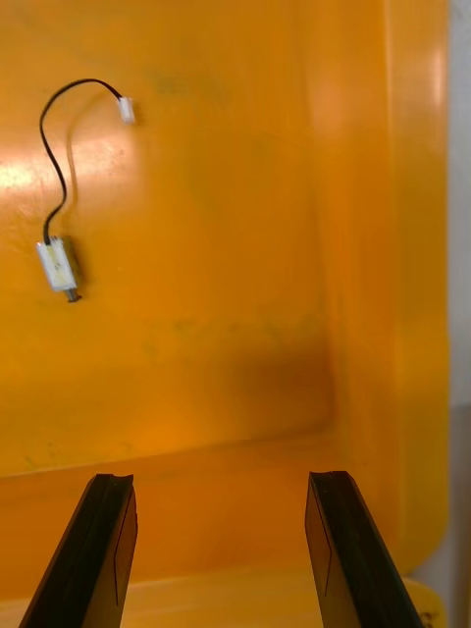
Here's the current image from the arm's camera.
Is point [186, 425] further back in the scene than point [130, 170]? Yes or no?
Answer: Yes
Need the closer of point [15, 492] and point [247, 517] to the camera. Reply in plain English.
Answer: The nearer one is point [247, 517].
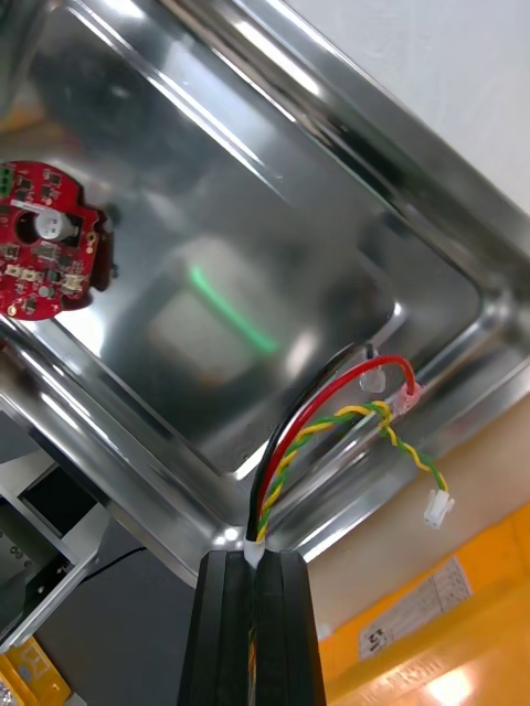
Is point [219, 8] further back in the scene than point [357, 566]? Yes or no?
Answer: No
Need the closer of point [275, 534] and point [139, 560] to the camera. Reply in plain English.
Answer: The nearer one is point [275, 534].
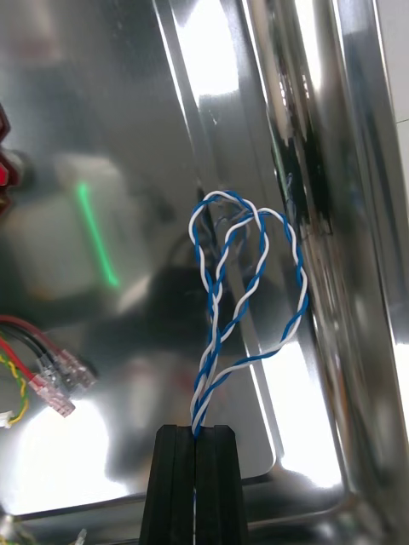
Is point [25, 405] further back in the scene than point [284, 24]? Yes or no?
Answer: Yes
